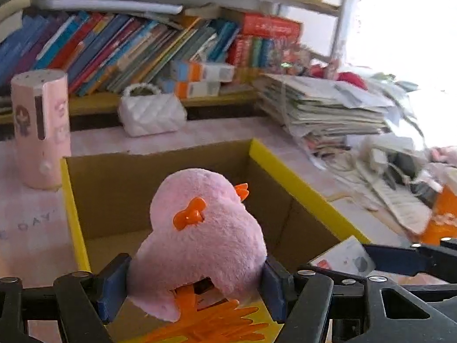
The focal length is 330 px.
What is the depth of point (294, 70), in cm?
85.2
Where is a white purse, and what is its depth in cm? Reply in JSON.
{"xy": [153, 111], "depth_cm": 63.0}
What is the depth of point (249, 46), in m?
0.818
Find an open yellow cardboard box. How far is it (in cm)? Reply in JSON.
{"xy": [309, 193], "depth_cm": 33.0}
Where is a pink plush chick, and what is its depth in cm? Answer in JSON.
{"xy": [201, 232], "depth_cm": 11.7}
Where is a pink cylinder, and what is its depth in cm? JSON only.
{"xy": [43, 129], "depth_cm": 40.6}
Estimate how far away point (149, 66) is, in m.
0.719
